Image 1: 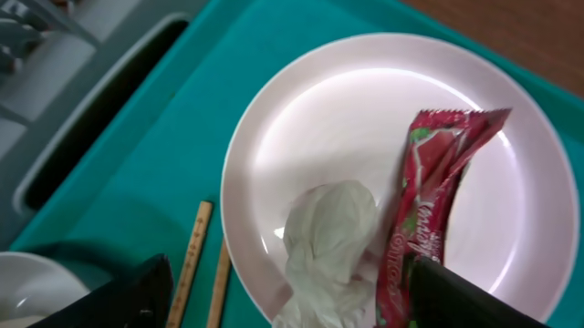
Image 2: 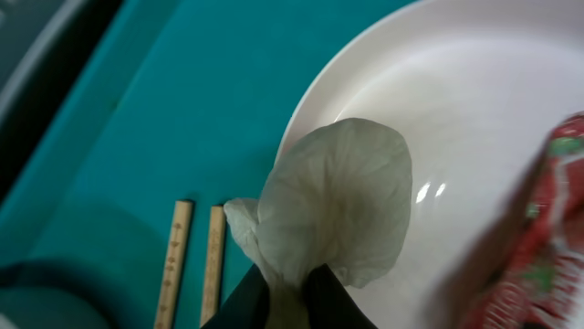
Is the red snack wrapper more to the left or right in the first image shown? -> right
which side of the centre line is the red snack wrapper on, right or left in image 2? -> right
